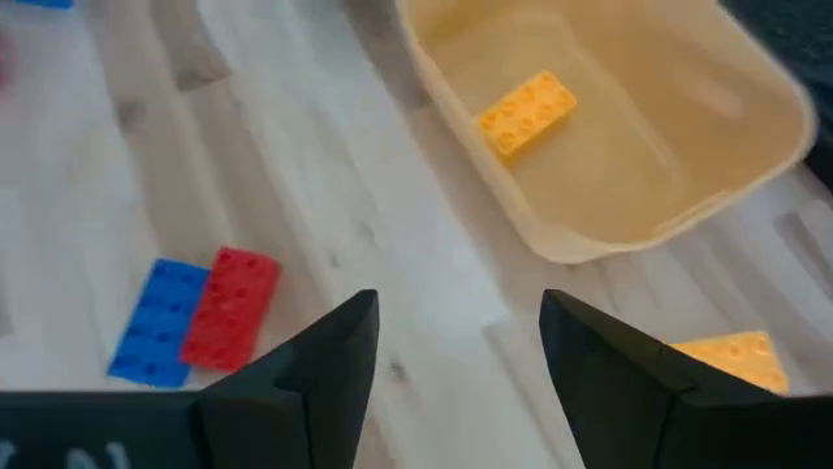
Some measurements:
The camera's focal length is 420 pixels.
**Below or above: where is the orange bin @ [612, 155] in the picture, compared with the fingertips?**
above

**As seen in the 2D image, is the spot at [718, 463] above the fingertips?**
no

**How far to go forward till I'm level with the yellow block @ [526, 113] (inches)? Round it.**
7 inches

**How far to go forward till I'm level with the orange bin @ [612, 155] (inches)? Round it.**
7 inches

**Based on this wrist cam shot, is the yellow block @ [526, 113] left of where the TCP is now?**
no

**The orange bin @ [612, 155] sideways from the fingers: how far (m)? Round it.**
0.11 metres right

